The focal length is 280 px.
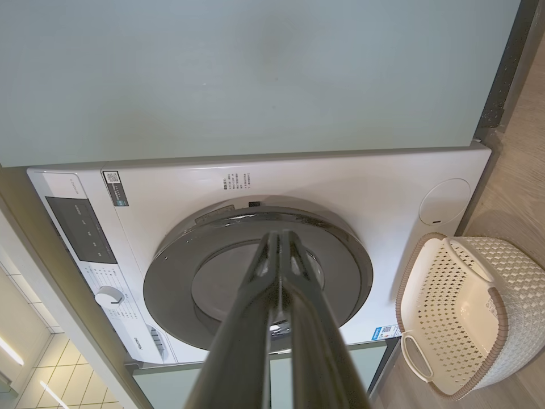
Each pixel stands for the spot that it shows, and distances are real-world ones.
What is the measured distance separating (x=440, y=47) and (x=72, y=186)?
58.7 centimetres

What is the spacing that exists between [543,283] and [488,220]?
0.552ft

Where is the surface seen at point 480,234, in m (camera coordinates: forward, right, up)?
(0.543, 0.423, -0.061)

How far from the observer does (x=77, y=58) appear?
1.131 feet

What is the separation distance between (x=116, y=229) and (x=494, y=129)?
2.299ft

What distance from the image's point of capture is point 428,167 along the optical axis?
0.481m

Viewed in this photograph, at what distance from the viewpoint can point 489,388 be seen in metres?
0.536

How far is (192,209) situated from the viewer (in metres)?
0.478

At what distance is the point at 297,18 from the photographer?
1.125 ft

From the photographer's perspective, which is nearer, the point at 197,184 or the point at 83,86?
the point at 83,86

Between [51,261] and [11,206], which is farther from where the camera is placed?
[51,261]

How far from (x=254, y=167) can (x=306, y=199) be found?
0.366 feet

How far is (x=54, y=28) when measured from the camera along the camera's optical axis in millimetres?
325

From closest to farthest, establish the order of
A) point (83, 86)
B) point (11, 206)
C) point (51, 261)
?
point (83, 86)
point (11, 206)
point (51, 261)

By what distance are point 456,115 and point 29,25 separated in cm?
60.0

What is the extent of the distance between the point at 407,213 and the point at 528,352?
280 mm

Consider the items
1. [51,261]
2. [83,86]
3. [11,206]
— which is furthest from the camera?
[51,261]

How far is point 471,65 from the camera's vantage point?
39.3 centimetres

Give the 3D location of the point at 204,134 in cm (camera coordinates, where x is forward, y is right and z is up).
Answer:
(41.0, -9.9, 10.2)

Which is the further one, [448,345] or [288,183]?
[448,345]

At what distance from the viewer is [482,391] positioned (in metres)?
0.556

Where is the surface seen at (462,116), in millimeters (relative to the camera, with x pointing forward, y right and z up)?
(436, 311, 143)

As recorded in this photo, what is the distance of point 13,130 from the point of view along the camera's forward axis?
15.08 inches
